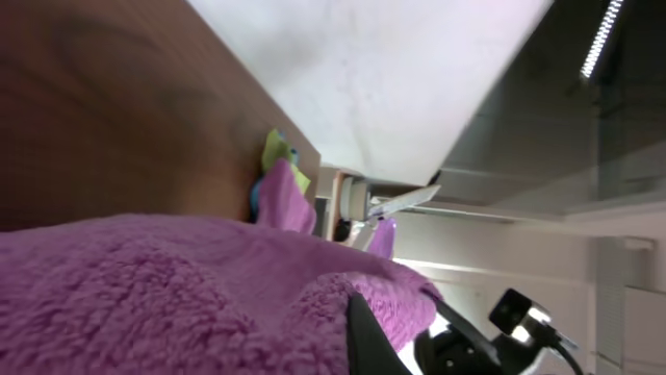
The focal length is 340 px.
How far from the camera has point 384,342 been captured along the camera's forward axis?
65 mm

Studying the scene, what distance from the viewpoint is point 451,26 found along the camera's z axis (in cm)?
38.1

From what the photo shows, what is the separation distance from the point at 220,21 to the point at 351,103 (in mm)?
303

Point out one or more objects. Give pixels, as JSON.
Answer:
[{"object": "cloth", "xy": [156, 292]}]

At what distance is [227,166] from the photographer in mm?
462

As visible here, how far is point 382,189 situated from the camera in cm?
154.5

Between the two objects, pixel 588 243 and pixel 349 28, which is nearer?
pixel 349 28

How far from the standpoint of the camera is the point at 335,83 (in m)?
0.566

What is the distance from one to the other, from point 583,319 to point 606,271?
44.9 cm

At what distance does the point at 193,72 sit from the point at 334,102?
32.6cm

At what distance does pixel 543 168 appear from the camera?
299.3cm

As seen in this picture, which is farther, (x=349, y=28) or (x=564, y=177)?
(x=564, y=177)

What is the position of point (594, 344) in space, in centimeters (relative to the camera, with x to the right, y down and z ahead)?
(207.5, 124.8, 267.6)

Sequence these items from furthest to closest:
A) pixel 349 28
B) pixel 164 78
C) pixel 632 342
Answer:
pixel 632 342 → pixel 349 28 → pixel 164 78

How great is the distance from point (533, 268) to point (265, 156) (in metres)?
3.062

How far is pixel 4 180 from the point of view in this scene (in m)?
0.196

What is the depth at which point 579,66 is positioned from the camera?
3081 millimetres

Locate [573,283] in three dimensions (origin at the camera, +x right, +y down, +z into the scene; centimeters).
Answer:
(201.8, 80.8, 283.1)
